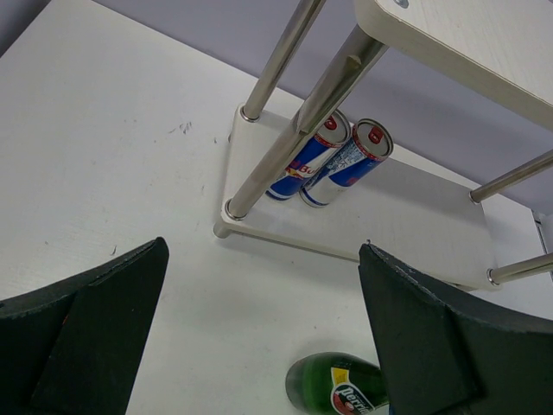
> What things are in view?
A shelf with metal posts, blue and silver cans, a green bottle, a white tabletop and dark gripper fingers are in view.
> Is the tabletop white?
Yes, the tabletop is white.
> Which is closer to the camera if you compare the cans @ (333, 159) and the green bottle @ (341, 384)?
The green bottle.
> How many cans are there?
Two cans.
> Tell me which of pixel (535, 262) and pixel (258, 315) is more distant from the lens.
Pixel (535, 262).
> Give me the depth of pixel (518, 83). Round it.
Approx. 21 cm.
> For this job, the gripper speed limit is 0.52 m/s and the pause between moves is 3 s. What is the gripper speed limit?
0.52 m/s
